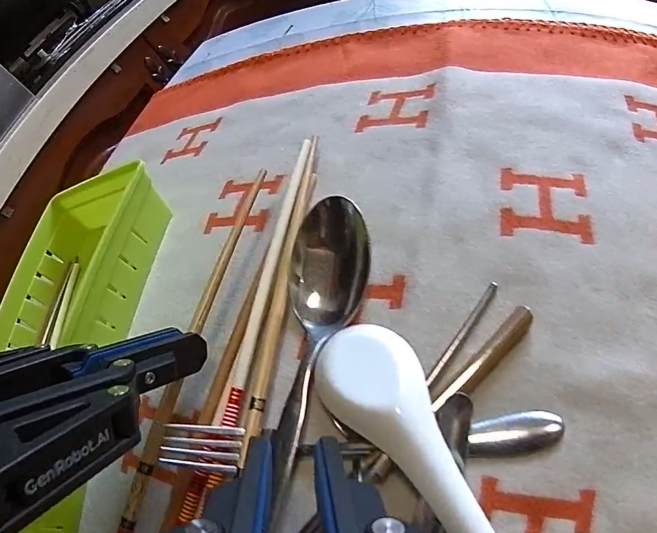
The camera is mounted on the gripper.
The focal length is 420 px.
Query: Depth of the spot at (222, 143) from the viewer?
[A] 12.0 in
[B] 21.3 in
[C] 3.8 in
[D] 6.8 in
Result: A
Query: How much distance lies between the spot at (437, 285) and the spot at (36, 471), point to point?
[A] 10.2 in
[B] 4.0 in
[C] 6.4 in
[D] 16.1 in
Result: C
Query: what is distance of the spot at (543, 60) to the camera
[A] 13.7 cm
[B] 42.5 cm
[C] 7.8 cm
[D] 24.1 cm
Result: D
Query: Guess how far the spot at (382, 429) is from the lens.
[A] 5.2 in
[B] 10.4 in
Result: A
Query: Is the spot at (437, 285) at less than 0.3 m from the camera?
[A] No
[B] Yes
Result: B
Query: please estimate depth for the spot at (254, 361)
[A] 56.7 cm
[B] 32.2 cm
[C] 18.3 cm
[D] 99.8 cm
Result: C
